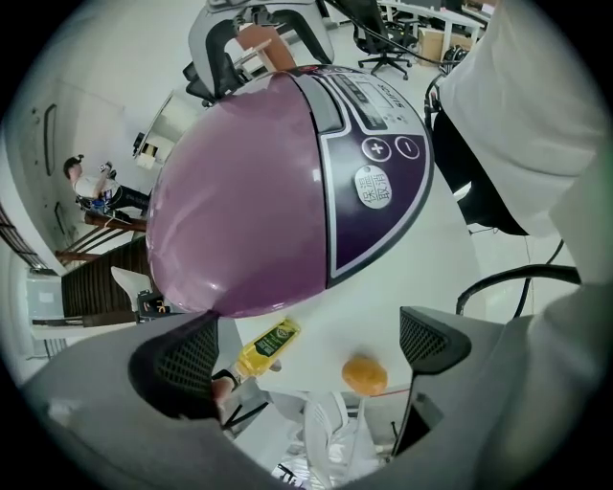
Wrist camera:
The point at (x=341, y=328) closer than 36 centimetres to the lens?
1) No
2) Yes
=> 2
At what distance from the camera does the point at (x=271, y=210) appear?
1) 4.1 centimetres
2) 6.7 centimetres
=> 2
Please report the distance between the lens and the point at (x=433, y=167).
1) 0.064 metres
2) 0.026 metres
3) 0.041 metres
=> 1
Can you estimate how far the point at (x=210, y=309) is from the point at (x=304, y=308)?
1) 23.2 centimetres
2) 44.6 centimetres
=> 1
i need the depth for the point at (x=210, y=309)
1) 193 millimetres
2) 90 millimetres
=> 2
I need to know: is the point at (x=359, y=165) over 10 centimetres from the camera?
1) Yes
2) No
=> 2
